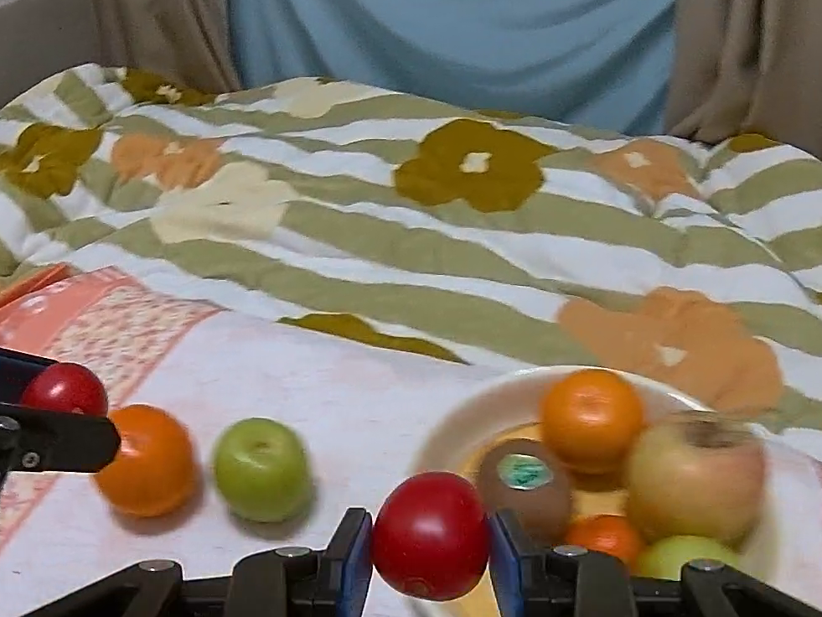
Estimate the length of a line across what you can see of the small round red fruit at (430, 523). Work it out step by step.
Physical span ~ 3.0 cm
Opposite edges: (430, 472), (430, 599)
Span in the image = 599 - 472 = 127 px
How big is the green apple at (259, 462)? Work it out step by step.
Physical span ~ 5.4 cm
Opposite edges: (251, 419), (272, 523)
Span in the image = sqrt((272 - 251)**2 + (523 - 419)**2) = 106 px
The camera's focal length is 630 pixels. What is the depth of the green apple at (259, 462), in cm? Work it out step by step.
Distance from the camera = focal length * physical span / span in the image = 630 * 5.4 / 106 = 32.1 cm
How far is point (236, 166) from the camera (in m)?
1.022
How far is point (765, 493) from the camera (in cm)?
29.3
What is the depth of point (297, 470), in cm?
30.2
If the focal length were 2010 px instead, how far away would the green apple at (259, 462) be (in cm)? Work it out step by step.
Distance from the camera = focal length * physical span / span in the image = 2010 * 5.4 / 106 = 102.4 cm
